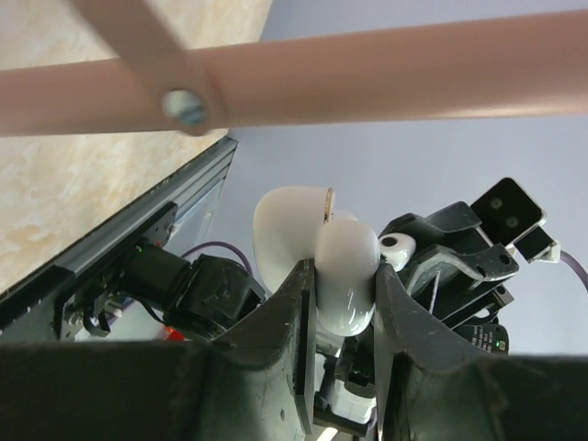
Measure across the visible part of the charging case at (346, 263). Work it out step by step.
Real size ≈ 4.3 cm
Edge pixels: (339, 336), (351, 218)
Apparent size = √((351 - 339)² + (336 - 218)²) = 119 px
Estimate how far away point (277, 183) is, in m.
0.720
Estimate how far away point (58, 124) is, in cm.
7.6
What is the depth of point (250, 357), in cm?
6.5
